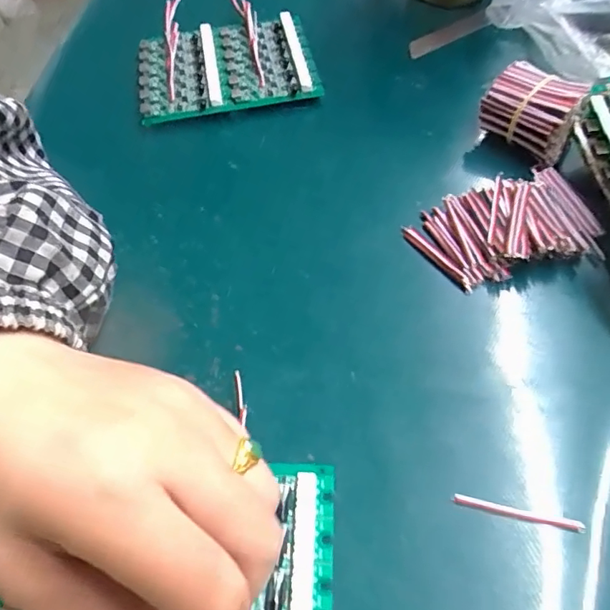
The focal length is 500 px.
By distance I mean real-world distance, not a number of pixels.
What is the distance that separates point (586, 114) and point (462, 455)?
0.206 metres

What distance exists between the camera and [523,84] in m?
0.284

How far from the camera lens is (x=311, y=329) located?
25.3 centimetres

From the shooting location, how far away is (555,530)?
193 mm

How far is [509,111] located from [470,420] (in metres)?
0.185

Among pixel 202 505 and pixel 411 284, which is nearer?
pixel 202 505

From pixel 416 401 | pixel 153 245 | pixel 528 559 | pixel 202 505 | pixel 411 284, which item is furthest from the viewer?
pixel 153 245

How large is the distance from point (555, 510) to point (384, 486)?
6.8cm

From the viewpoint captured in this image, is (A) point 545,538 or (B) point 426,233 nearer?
(A) point 545,538

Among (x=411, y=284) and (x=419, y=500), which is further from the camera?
(x=411, y=284)

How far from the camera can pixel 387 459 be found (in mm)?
211

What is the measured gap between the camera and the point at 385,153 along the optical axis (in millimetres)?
331

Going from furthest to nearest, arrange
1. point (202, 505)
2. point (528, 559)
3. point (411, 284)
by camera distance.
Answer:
point (411, 284) > point (528, 559) > point (202, 505)

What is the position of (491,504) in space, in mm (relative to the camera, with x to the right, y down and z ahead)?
(76, 81, 201)

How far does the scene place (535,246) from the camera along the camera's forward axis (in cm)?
24.6

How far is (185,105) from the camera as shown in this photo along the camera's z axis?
1.130ft

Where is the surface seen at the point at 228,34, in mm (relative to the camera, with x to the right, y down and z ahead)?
(-59, -208, 381)

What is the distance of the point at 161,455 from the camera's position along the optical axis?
0.142 meters

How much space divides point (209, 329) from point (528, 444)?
0.158 metres

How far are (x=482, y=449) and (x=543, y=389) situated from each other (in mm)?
43

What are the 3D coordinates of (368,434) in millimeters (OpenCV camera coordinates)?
(28, 57, 217)

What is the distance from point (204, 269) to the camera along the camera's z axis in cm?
27.8

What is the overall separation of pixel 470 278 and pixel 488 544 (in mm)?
126
